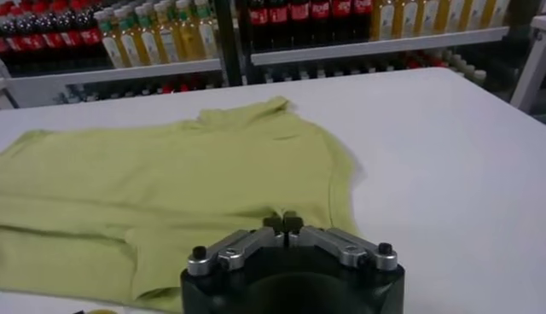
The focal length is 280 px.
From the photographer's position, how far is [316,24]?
0.968 meters

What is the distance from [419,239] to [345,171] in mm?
108

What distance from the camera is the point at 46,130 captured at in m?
0.495

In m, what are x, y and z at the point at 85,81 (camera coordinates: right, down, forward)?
(-0.731, -0.302, 1.076)

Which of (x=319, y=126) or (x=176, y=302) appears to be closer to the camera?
(x=176, y=302)

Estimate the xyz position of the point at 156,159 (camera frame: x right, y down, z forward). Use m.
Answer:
(-0.162, 0.000, 0.382)

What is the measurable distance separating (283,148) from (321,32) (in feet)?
2.501

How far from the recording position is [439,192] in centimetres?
28.6

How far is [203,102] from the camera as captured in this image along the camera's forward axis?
52.8 cm

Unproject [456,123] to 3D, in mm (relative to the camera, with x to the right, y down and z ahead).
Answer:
(249, -51, 387)

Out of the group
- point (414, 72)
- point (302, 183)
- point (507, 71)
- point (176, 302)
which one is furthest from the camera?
point (507, 71)

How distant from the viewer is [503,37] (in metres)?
0.951

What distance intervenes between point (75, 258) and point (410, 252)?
298mm

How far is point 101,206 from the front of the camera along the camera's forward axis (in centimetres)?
31.7

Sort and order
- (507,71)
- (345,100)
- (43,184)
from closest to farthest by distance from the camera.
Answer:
(43,184) < (345,100) < (507,71)

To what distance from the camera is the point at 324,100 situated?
487 mm

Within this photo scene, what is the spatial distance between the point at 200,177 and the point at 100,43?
38.33 inches

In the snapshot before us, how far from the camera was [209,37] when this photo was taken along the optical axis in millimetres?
993

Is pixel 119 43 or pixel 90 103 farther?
pixel 119 43

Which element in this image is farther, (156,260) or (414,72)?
(414,72)

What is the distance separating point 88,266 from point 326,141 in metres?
0.290

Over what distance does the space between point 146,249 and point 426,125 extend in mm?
374

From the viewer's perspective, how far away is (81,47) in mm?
1023
